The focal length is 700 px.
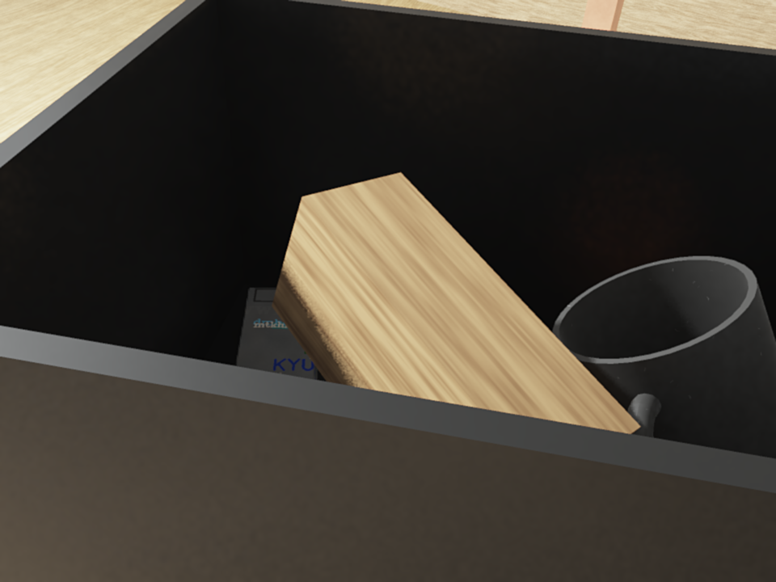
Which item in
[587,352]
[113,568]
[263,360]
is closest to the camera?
[113,568]

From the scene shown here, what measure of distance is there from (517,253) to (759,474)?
1.068ft

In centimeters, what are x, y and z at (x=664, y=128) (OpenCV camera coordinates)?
(16.0, -9.4, 40.7)

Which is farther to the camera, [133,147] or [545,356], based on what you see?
[133,147]

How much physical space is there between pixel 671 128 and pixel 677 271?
12.7 centimetres

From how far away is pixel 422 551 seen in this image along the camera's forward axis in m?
0.200

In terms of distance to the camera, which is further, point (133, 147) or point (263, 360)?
point (263, 360)

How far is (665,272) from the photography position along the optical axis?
32.1cm

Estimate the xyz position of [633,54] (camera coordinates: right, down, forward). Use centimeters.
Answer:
(13.4, -12.9, 38.5)

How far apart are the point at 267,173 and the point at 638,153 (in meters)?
0.238

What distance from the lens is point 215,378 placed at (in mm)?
176

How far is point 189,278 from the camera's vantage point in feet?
1.418

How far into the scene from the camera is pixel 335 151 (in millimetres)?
456

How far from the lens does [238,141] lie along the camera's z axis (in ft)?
1.524

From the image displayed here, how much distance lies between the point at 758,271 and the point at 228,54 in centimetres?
36.3

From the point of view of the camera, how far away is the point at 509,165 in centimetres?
44.0

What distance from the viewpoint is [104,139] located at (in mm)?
312

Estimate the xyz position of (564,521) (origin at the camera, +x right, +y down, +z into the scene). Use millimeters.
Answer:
(45, 59, 179)

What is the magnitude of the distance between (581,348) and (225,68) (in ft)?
0.896

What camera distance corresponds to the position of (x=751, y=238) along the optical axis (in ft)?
1.449

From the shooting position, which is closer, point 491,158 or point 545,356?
point 545,356

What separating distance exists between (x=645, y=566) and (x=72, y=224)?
251 millimetres

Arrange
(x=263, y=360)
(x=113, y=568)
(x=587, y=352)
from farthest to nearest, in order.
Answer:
(x=263, y=360), (x=587, y=352), (x=113, y=568)
